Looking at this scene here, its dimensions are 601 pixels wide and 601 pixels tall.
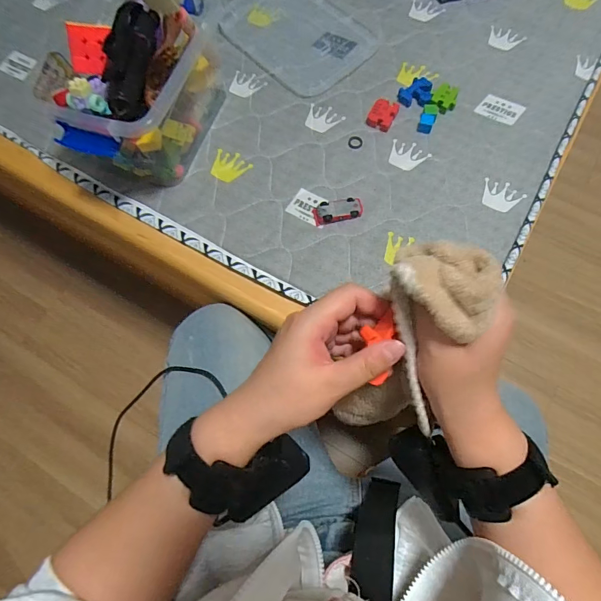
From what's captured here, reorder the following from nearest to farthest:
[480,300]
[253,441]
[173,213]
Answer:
[480,300] < [253,441] < [173,213]

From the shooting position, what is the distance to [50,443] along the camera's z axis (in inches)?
37.70

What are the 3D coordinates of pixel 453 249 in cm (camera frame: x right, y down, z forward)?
(8.8, -3.0, 22.6)

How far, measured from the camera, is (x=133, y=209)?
621mm

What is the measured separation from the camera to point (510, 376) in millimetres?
980

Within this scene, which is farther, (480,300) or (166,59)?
(166,59)

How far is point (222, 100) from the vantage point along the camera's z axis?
2.228 ft

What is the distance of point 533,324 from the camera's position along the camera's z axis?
3.247ft

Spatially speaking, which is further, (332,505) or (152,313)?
(152,313)

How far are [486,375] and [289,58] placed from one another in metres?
0.676

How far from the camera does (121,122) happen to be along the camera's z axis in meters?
0.494

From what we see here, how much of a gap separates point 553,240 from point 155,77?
999 mm

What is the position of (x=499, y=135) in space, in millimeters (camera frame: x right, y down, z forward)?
(322, -267, 627)

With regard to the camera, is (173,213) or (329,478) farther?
(173,213)

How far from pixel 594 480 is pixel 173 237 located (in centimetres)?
103.9

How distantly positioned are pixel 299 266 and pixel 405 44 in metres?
0.462

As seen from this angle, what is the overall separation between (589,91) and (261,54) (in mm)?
559

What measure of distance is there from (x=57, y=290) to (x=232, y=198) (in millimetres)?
759

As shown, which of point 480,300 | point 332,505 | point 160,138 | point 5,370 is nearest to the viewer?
point 480,300

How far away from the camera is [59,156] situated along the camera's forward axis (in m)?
0.661

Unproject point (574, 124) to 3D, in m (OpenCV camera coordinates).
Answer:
(0.439, -0.282, 0.618)

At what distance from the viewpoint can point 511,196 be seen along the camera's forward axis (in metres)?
0.592

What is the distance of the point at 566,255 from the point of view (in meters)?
1.016
